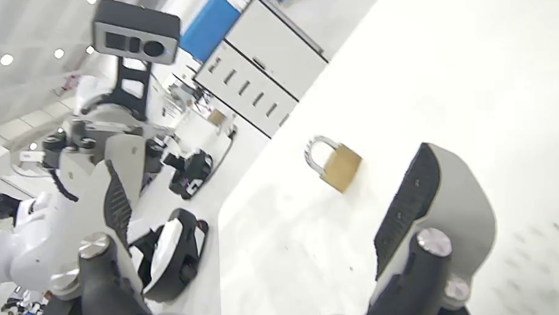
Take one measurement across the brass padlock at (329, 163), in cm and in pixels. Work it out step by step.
True span ≈ 4.2 cm
Opposite edges: (320, 177), (342, 144)
Span in pixels = √((342 - 320)² + (177 - 144)²) = 40 px
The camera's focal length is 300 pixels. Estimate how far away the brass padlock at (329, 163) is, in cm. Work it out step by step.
Distance from the camera = focal length × true span / span in pixels = 300 × 4.2 / 40 = 31.5 cm
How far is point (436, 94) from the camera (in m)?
0.273
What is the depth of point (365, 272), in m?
0.231
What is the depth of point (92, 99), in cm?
28.8
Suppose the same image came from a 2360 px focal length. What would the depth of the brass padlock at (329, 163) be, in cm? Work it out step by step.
Distance from the camera = focal length × true span / span in pixels = 2360 × 4.2 / 40 = 247.8 cm
